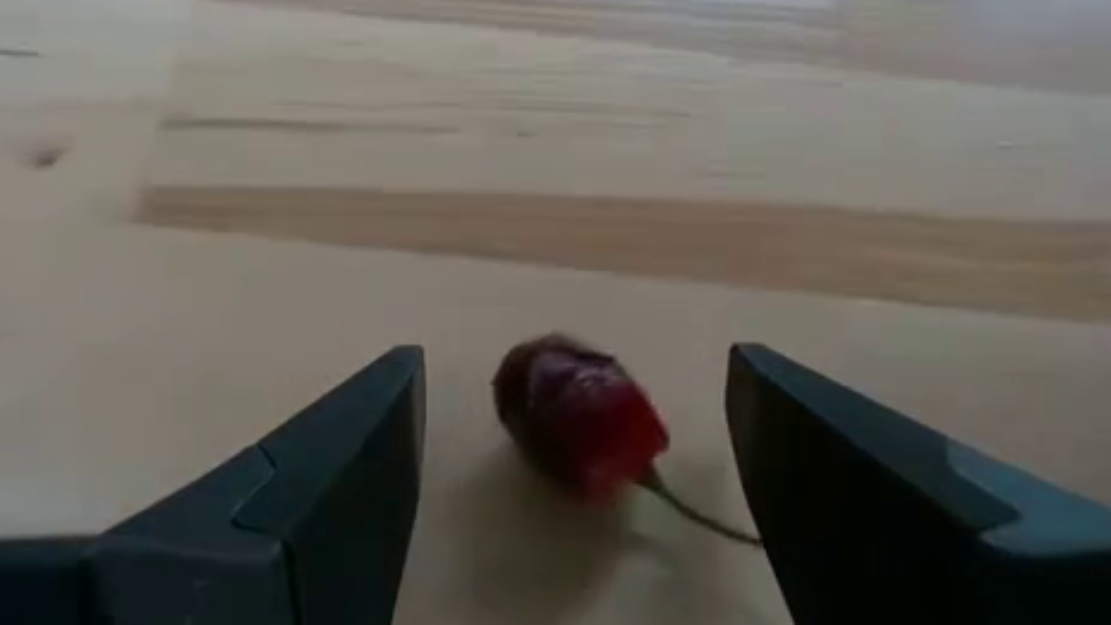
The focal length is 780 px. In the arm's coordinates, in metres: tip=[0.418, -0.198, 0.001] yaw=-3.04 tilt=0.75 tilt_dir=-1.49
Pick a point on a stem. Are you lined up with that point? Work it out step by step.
Stem: pixel (650, 482)
Where the gripper would land if it went straight down: (589, 375)
Gap right in the picture ≈ 0.010 m
Gap up in the picture ≈ -0.013 m
Picture right, in the arm's axes = (cos(yaw), sin(yaw)) = (cos(-3.04), sin(-3.04)) = (-0.995, -0.101)
Picture up, in the arm's axes = (-sin(yaw), cos(yaw)) = (0.101, -0.995)
Move = gap right × picture right + gap up × picture up = 0.010 × (-0.995, -0.101) + (-0.013) × (0.101, -0.995) = (-0.011, 0.012) m
Target = tip + move = (0.418, -0.198) + (-0.011, 0.012) = (0.407, -0.186) m
Length of the move = √((-0.011)² + 0.012²) = 0.016 m
Lined up (within 0.02 m)? 0.016 < 0.02, so yes
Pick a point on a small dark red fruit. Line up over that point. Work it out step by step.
Small dark red fruit: pixel (580, 420)
Where the gripper would land if it went straight down: (589, 375)
Gap right in the picture ≈ -0.002 m
Gap up in the picture ≈ -0.007 m
Picture right, in the arm's axes = (cos(yaw), sin(yaw)) = (cos(-3.04), sin(-3.04)) = (-0.995, -0.101)
Picture up, in the arm's axes = (-sin(yaw), cos(yaw)) = (0.101, -0.995)
Move = gap right × picture right + gap up × picture up = -0.002 × (-0.995, -0.101) + (-0.007) × (0.101, -0.995) = (0.001, 0.007) m
Target = tip + move = (0.418, -0.198) + (0.001, 0.007) = (0.419, -0.191) m
Length of the move = √(0.001² + 0.007²) = 0.007 m
Lined up to begin with (within 0.02 m)? 0.007 < 0.02, so yes
